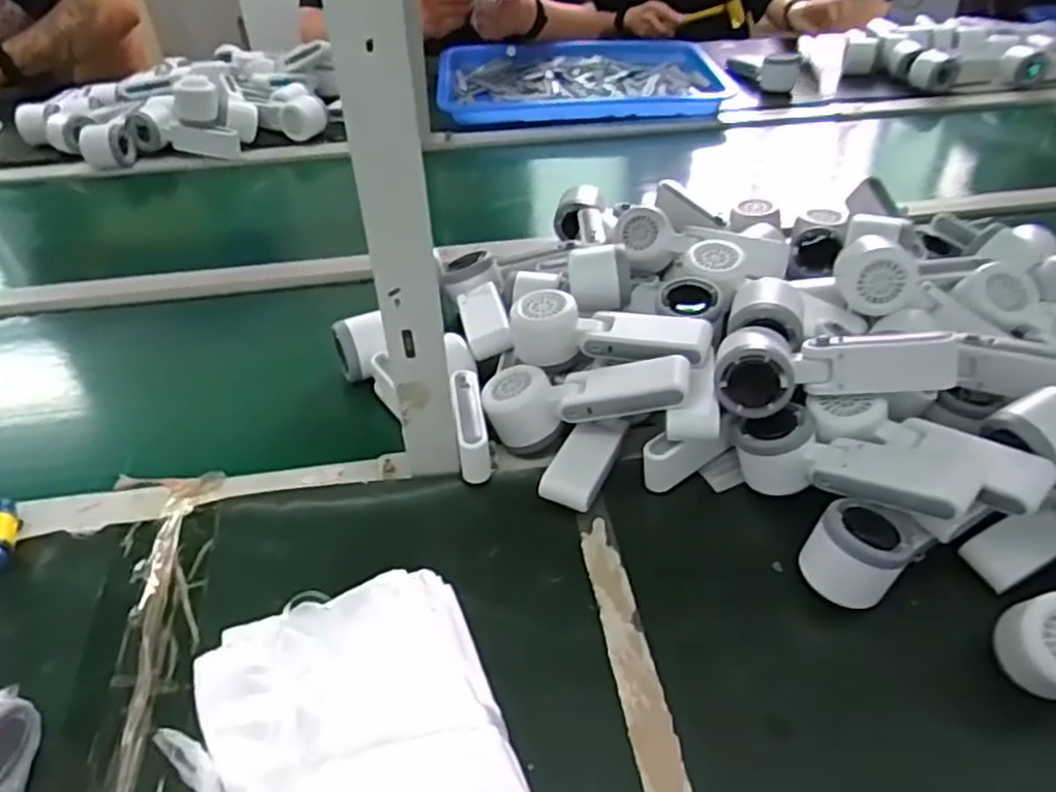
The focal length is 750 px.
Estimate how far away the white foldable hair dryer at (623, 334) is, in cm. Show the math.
Endpoints: (509, 327), (711, 327)
Real size ≈ 17.1 cm
Apparent size = 711 - 509 = 202 px
Depth = focal length * real size / apparent size = 750 * 17.1 / 202 = 63.5 cm
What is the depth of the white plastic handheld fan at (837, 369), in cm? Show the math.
Endpoints: (715, 372), (957, 372)
Real size ≈ 17.9 cm
Apparent size = 957 - 715 = 242 px
Depth = focal length * real size / apparent size = 750 * 17.9 / 242 = 55.5 cm
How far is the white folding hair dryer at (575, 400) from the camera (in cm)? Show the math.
Endpoints: (488, 420), (684, 357)
Real size ≈ 16.5 cm
Apparent size = sqrt((684 - 488)^2 + (420 - 357)^2) = 206 px
Depth = focal length * real size / apparent size = 750 * 16.5 / 206 = 60.1 cm
